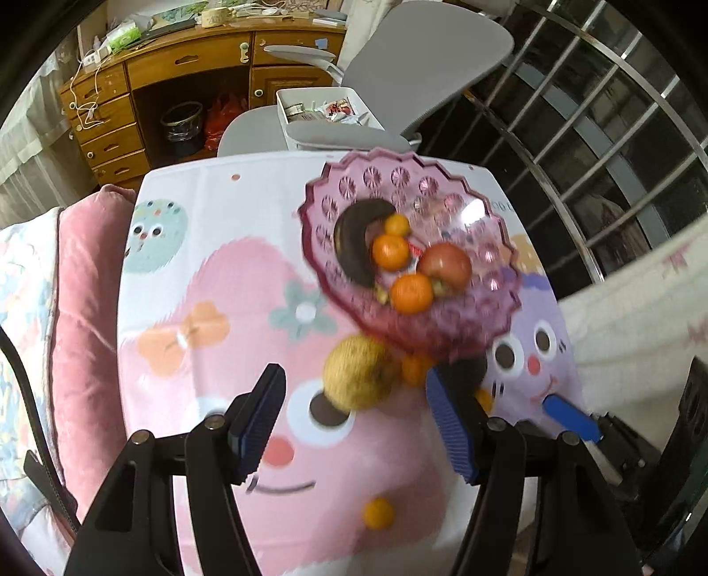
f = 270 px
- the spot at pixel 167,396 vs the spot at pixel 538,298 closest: spot at pixel 167,396
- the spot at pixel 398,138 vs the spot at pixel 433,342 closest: spot at pixel 433,342
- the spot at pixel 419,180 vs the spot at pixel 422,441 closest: spot at pixel 422,441
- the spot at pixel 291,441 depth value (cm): 23.6
